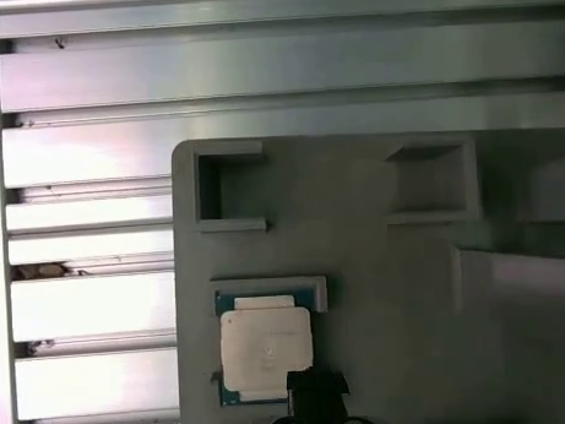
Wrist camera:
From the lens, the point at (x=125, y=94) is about 25cm away.
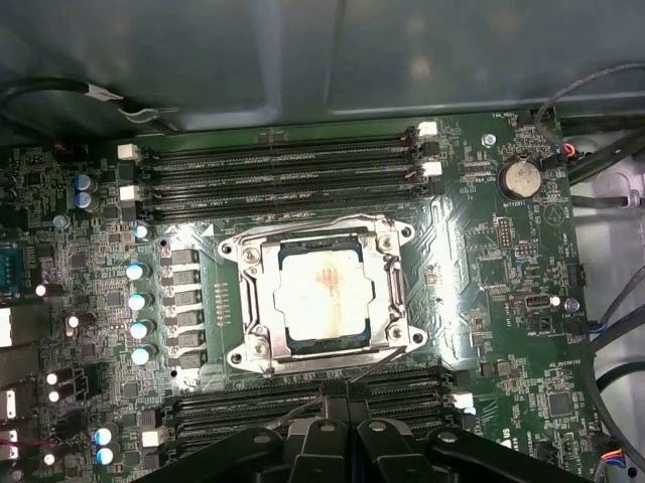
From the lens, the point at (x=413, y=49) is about 16cm away.
